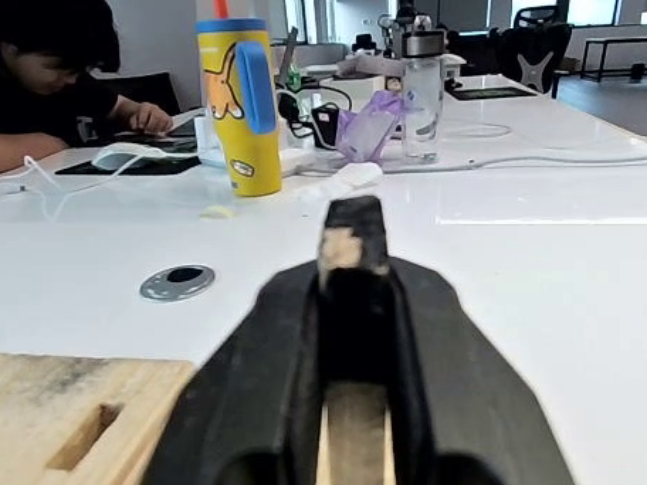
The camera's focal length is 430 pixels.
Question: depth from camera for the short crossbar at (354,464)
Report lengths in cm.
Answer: 8.8

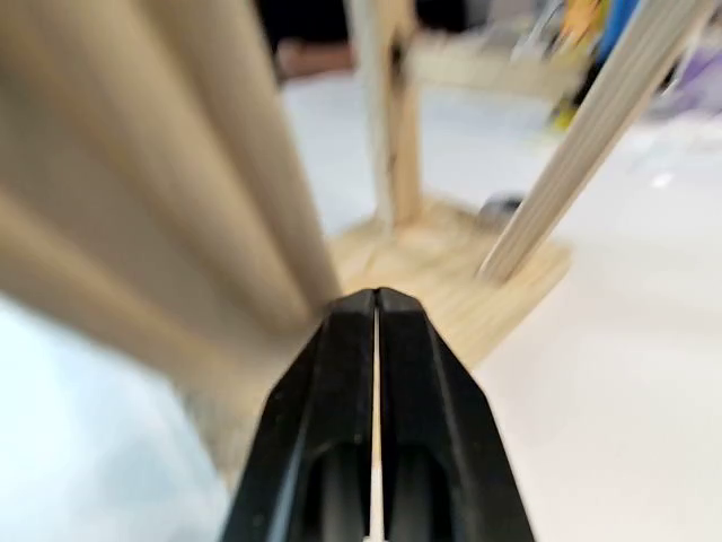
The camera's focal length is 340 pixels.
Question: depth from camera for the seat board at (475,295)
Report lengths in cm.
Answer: 22.4

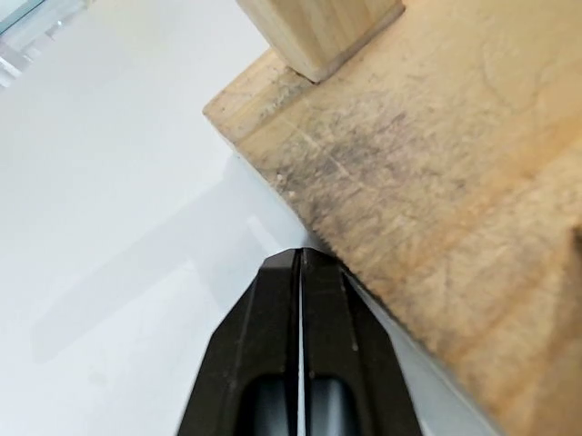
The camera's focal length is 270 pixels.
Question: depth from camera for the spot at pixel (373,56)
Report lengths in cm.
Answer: 9.7

